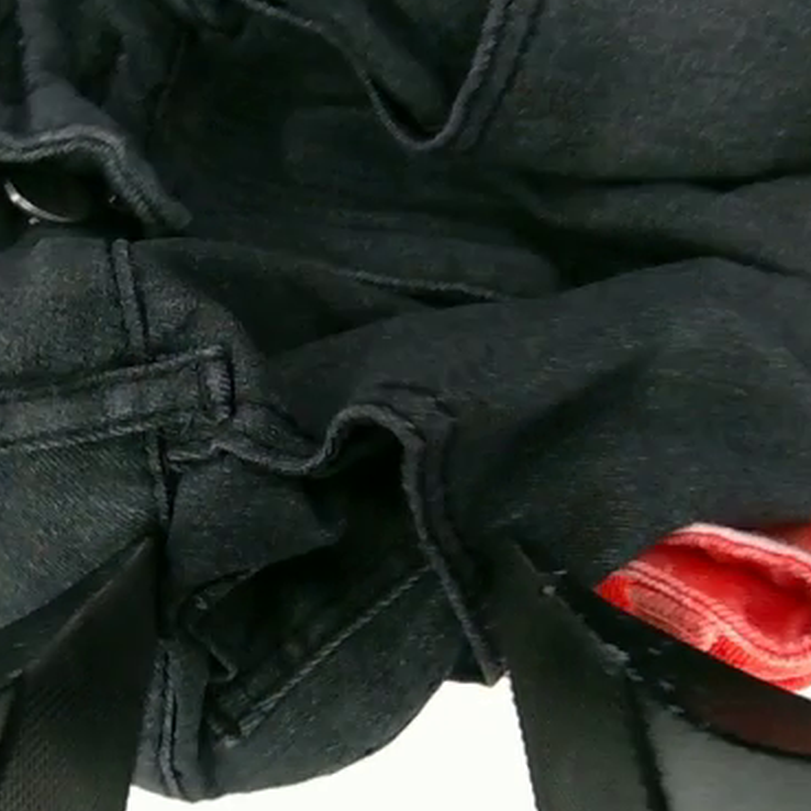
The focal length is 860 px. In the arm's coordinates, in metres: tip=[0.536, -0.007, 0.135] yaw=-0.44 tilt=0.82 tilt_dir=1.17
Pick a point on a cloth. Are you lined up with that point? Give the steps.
Cloth: at (574, 236)
Spot straight below the gripper: (323, 561)
Error right in the image ≈ 0.053 m
Error up in the image ≈ 0.064 m
Image right, in the arm's axes = (cos(yaw), sin(yaw)) = (cos(-0.44), sin(-0.44)) = (0.905, -0.426)
Image up, in the arm's axes = (-sin(yaw), cos(yaw)) = (0.426, 0.905)
Move = error right * image right + error up * image up = 0.053 * (0.905, -0.426) + 0.064 * (0.426, 0.905) = (0.075, 0.035) m
New position = tip + move = (0.536, -0.007) + (0.075, 0.035) = (0.611, 0.028) m
Length of the move = sqrt(0.075^2 + 0.035^2) = 0.083 m
Lined up (within 0.02 m)? 0.083 >= 0.02, so no
